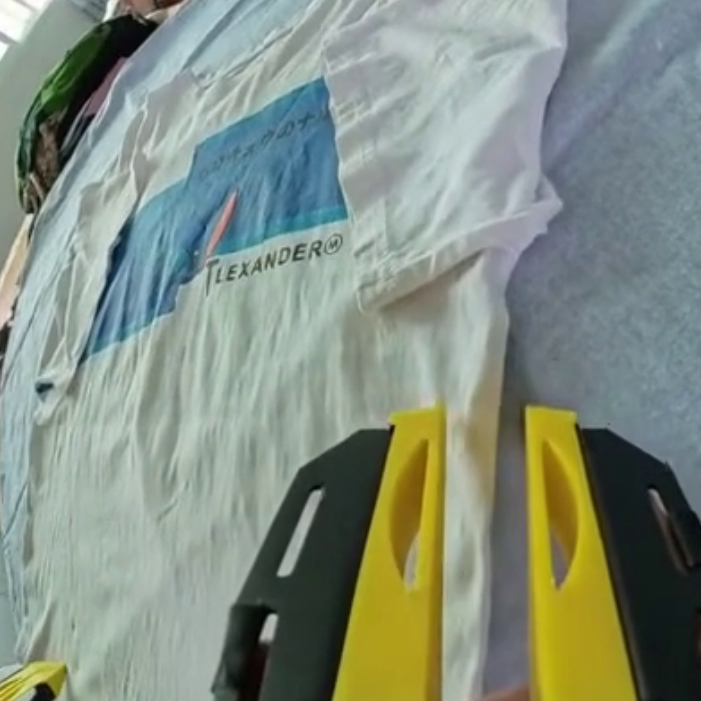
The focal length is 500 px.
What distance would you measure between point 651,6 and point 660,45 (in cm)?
3.8

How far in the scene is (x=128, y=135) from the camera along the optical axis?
0.658 metres

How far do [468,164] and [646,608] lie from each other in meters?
0.217

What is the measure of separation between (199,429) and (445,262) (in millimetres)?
207

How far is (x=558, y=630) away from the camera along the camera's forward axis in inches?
2.33

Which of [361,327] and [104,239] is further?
[104,239]

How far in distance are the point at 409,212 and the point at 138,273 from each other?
0.335 m

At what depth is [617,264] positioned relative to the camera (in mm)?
192

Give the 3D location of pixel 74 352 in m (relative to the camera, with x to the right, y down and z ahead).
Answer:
(-0.327, -0.009, 0.567)

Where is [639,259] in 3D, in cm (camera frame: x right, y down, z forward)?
(11.7, -4.3, 18.6)

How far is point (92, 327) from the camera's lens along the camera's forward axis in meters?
0.552

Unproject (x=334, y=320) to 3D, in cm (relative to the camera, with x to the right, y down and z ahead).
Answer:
(-0.9, -1.7, 28.4)

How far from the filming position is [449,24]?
0.311 m

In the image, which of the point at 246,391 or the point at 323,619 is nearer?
the point at 323,619

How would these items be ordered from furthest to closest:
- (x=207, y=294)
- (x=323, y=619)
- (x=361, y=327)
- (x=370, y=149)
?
1. (x=207, y=294)
2. (x=370, y=149)
3. (x=361, y=327)
4. (x=323, y=619)

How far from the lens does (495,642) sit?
0.571 feet

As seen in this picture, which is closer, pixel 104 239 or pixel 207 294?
pixel 207 294

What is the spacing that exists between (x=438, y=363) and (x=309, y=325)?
0.313 feet

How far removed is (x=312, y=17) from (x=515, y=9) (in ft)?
0.789

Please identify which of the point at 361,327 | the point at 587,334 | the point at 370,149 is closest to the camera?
the point at 587,334

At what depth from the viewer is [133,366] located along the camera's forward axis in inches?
17.56

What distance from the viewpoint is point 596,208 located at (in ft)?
0.676

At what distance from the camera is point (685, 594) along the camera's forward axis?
0.057 metres
